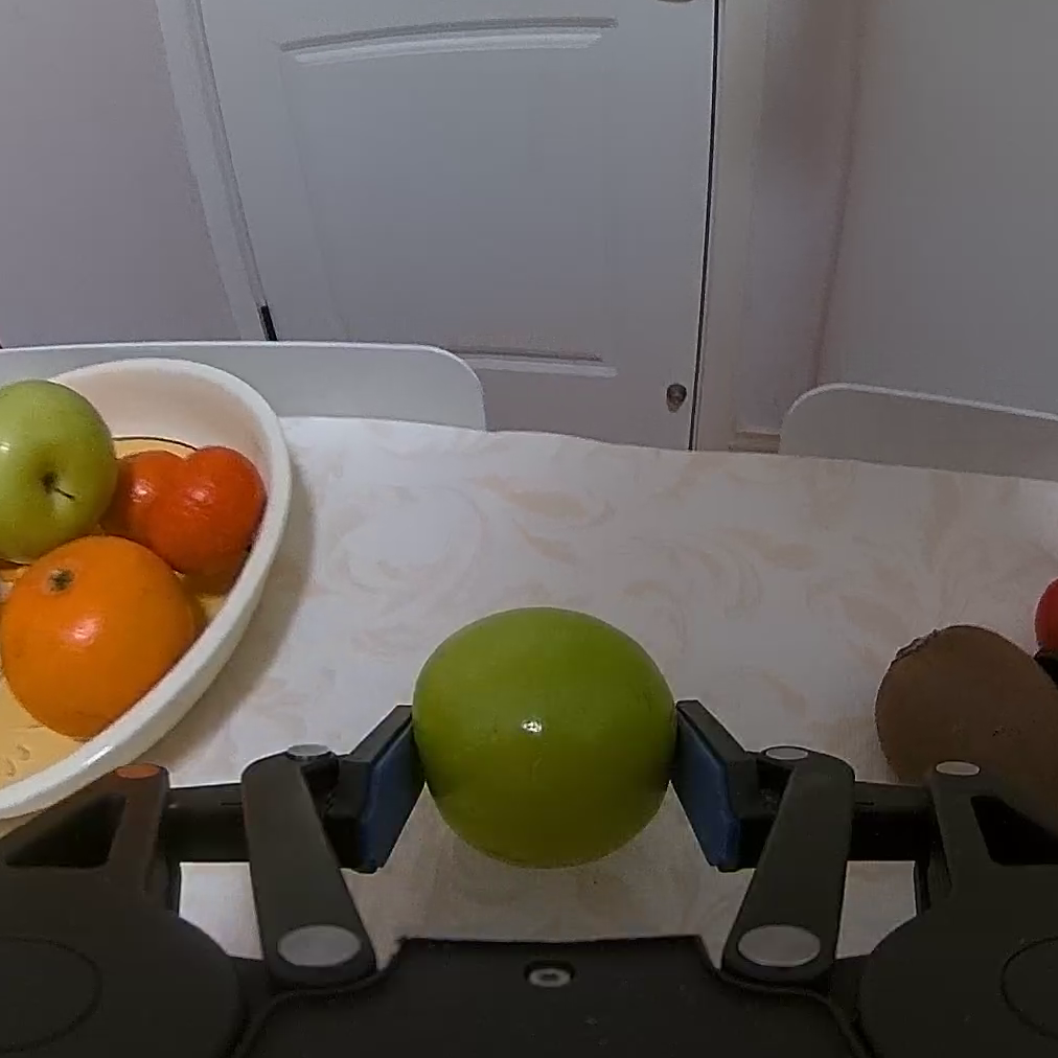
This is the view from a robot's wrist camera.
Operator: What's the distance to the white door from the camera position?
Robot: 99.9 centimetres
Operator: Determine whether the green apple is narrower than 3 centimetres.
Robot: no
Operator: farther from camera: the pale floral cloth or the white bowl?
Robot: the pale floral cloth
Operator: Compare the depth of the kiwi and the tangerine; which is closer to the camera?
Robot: the kiwi
